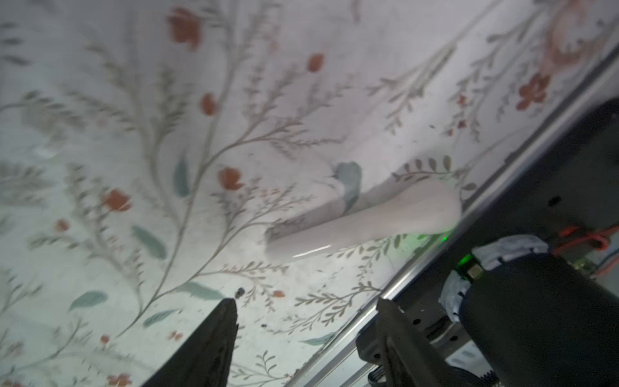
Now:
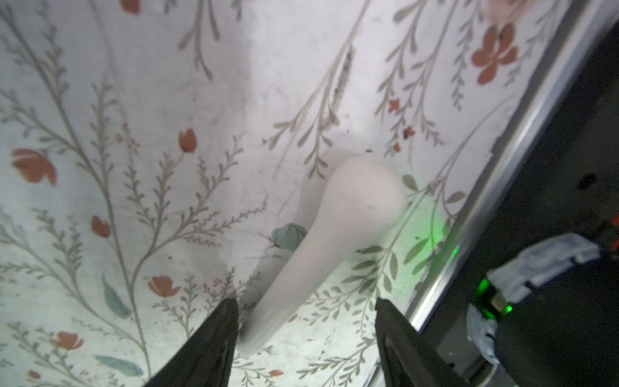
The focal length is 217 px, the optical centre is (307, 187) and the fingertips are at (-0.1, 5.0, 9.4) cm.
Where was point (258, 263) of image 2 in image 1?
[314, 186]
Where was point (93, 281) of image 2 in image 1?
[173, 151]
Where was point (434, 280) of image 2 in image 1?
[430, 248]
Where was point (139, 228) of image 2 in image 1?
[239, 118]
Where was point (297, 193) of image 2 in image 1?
[370, 138]
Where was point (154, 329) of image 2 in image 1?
[200, 217]
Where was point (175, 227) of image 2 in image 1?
[268, 129]
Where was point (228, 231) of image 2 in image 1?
[306, 149]
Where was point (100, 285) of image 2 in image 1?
[177, 158]
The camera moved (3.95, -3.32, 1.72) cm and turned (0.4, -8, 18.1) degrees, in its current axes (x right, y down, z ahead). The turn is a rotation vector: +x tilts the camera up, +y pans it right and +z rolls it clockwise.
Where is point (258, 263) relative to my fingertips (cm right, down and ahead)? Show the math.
Match in image 1: (314, 186)
Lens distortion: small
Without the rotation = (314, 186) rotated by (-0.4, 8, -18.1) degrees = (344, 181)
Shift in x = 344 - 258 = 86 px
Pixels from centre = 344 - 307 = 37 px
Depth = (focal length * move right - pixels from centre * move ahead) / shift = (217 * 3.95 - 37 * 1.72) / 86 = (857.15 - 63.64) / 86 = 793.51 / 86 = 9.2 cm
Right of the camera ≈ -2.1 cm
Down from the camera ≈ 3.0 cm
Offset = (right, down, depth) - fingertips = (-2.1, 3.0, 9.2) - (-0.1, 5.0, 9.4) = (-2.0, -2.0, -0.2) cm
Between the fingers? no
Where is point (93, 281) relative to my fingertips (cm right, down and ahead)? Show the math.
Match in image 1: (173, 151)
Lens distortion: small
Without the rotation = (173, 151) rotated by (-0.4, 8, -18.1) degrees = (208, 191)
Shift in x = 208 - 93 = 115 px
Pixels from centre = 208 - 307 = -99 px
Depth = (focal length * move right - pixels from centre * move ahead) / shift = (217 * 3.95 - (-99) * 1.72) / 115 = (857.15 - (-170.28)) / 115 = 1027.43 / 115 = 8.9 cm
Right of the camera ≈ -8.8 cm
Down from the camera ≈ 3.6 cm
Offset = (right, down, depth) - fingertips = (-8.8, 3.6, 8.9) - (-0.1, 5.0, 9.4) = (-8.7, -1.4, -0.5) cm
Between the fingers? no
